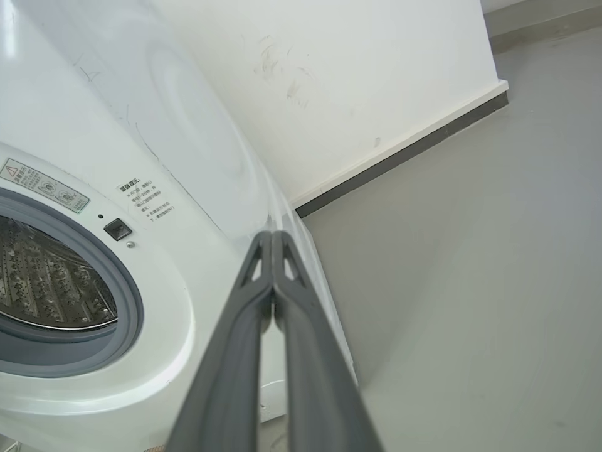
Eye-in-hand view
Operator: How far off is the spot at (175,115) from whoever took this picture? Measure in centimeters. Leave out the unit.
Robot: 37.9
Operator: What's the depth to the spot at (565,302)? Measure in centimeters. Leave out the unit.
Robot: 51.9
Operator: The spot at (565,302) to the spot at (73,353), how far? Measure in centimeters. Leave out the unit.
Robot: 79.3
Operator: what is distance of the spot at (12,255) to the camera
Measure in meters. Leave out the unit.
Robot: 0.600
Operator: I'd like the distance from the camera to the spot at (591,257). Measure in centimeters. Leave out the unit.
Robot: 54.4
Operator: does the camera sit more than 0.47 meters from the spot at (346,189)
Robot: Yes
